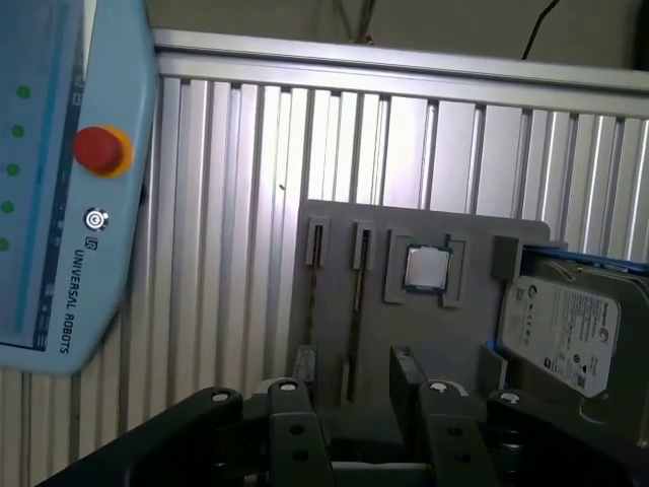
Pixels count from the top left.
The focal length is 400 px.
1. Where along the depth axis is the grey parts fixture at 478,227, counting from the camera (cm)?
around 32.4 centimetres
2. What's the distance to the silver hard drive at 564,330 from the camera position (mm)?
around 250 millimetres
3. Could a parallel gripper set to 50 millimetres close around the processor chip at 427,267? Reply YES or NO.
YES
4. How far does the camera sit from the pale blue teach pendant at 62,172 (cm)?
around 28.6 centimetres
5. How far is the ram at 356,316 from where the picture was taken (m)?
around 0.324 metres
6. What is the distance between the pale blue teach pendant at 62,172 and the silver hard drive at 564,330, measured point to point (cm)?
around 35.8 centimetres
